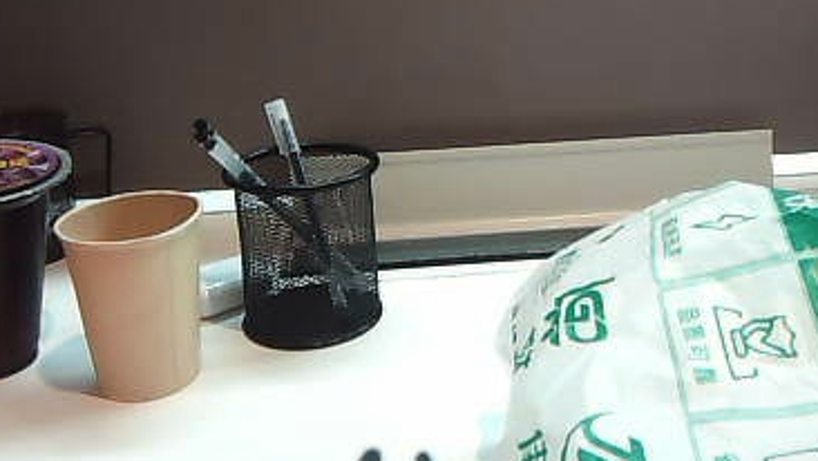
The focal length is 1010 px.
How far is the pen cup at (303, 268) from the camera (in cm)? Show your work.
Physical size ~ 9.6 cm
Edges: (301, 185), (306, 348)
Apparent size = sqrt((306 - 301)**2 + (348 - 185)**2) = 163 px
Distance = focal length * physical size / apparent size = 1010 * 9.6 / 163 = 59.5 cm
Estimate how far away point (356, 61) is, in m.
0.78
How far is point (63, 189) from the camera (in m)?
0.74
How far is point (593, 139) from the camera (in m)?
0.81
